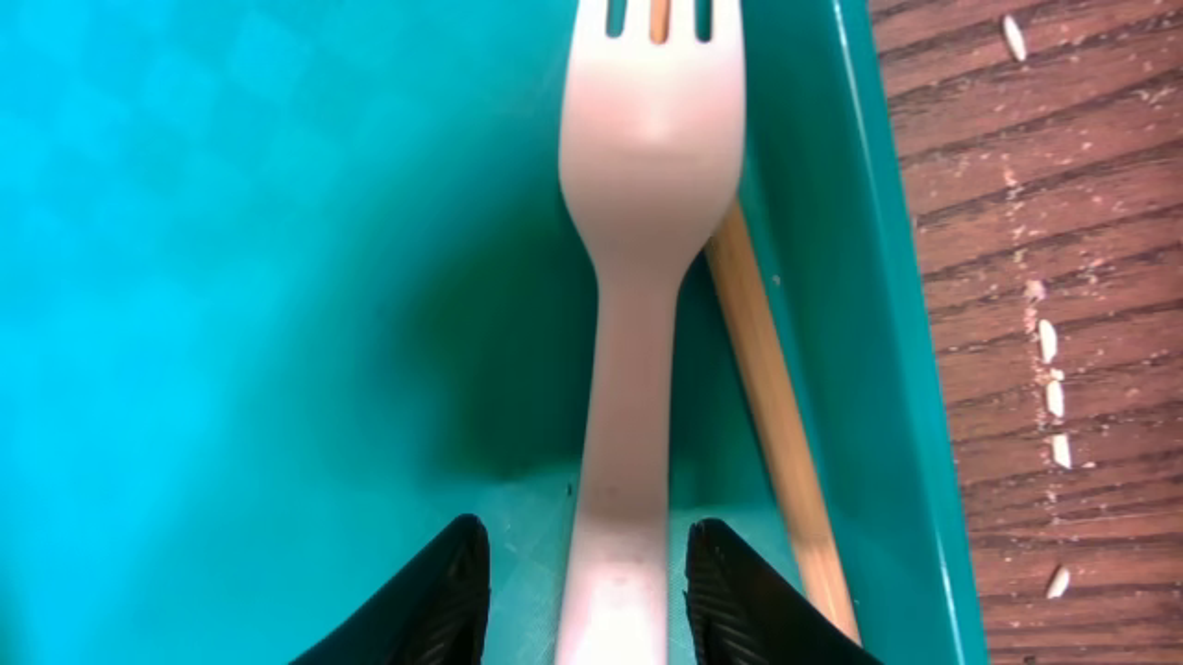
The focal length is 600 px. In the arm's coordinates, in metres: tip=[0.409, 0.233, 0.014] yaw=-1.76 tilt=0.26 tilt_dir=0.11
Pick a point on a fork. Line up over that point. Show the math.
Fork: at (651, 135)
Going straight down, the gripper lands at: (592, 503)
Offset right in the image ≈ 0.009 m
Offset up in the image ≈ 0.064 m
Image right, in the arm's axes = (cos(yaw), sin(yaw)) = (cos(-1.76), sin(-1.76)) = (-0.188, -0.982)
Image up, in the arm's axes = (-sin(yaw), cos(yaw)) = (0.982, -0.188)
Move = offset right * image right + offset up * image up = 0.009 * (-0.188, -0.982) + 0.064 * (0.982, -0.188) = (0.061, -0.021) m
Target = tip + move = (0.409, 0.233) + (0.061, -0.021) = (0.470, 0.212) m
Distance to move = sqrt(0.061^2 + (-0.021)^2) = 0.065 m
Lined up before the move (within 0.02 m)? 0.065 >= 0.02, so no
